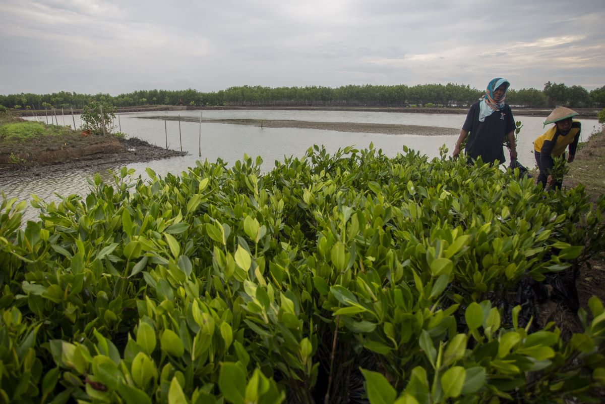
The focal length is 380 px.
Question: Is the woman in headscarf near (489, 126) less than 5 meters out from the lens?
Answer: yes

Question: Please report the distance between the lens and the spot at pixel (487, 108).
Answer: About 3.40 meters.

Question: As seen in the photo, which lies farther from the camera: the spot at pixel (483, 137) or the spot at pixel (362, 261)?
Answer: That would be the spot at pixel (483, 137).

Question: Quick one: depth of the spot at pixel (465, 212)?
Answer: Looks like 2.36 meters.

